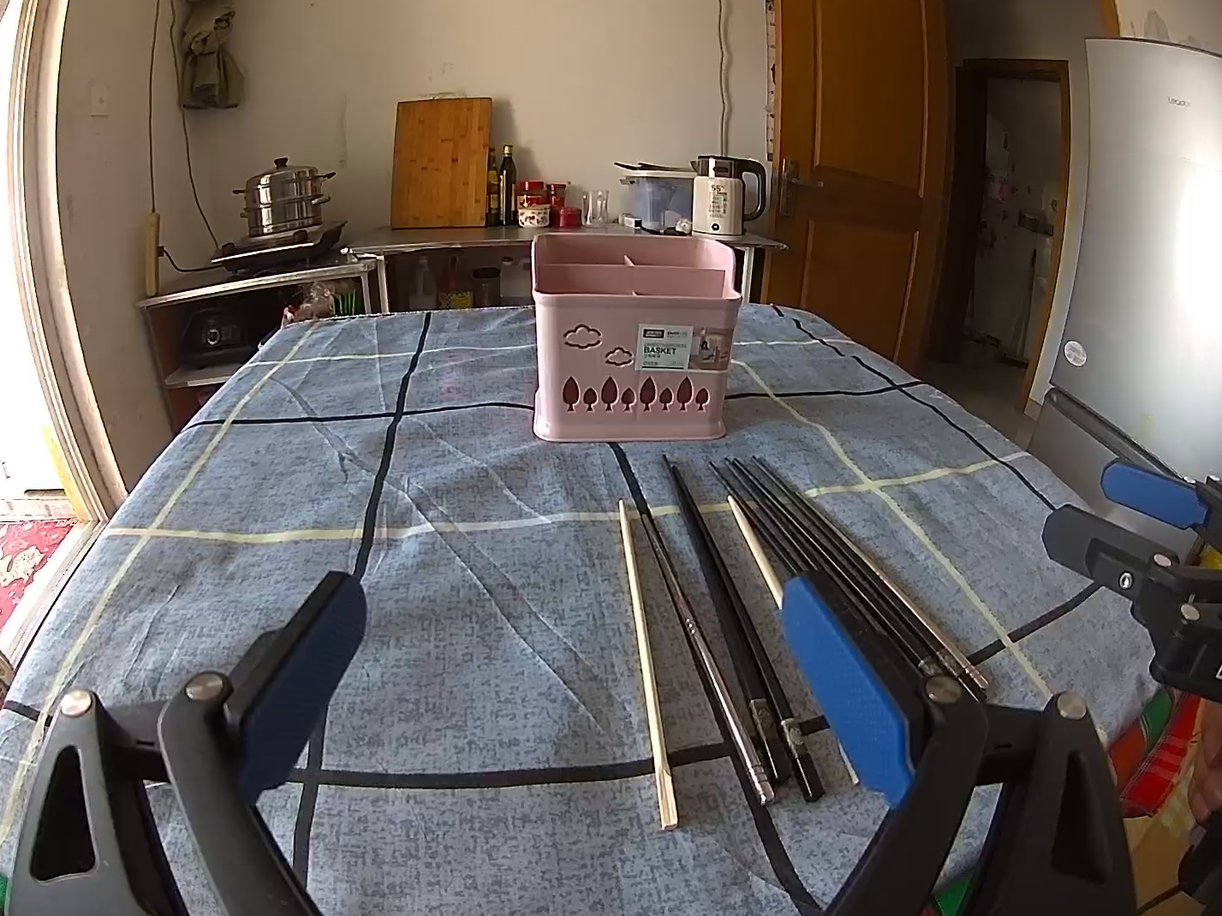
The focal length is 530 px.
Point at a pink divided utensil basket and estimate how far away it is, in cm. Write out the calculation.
Position in the image: (637, 315)
Edges: (537, 337), (732, 337)
Span in pixels = 732 − 537 = 195 px
Real span ≈ 13.7 cm
Depth = focal length × real span / span in pixels = 530 × 13.7 / 195 = 37.2 cm
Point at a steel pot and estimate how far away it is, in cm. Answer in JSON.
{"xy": [285, 199], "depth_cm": 119.1}
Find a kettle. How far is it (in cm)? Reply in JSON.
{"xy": [718, 187], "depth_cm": 126.5}
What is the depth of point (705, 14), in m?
1.383
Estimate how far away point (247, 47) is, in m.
1.163
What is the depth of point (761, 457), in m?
0.361
